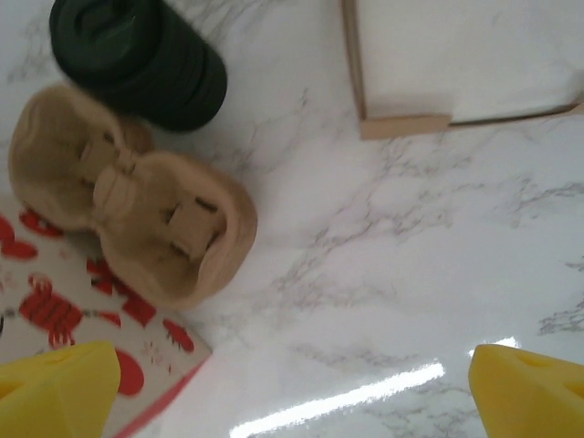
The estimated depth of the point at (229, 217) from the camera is 0.248 m.
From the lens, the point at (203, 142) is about 0.337 m away.
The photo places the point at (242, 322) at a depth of 0.331 m.
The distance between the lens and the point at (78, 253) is 0.295 m.
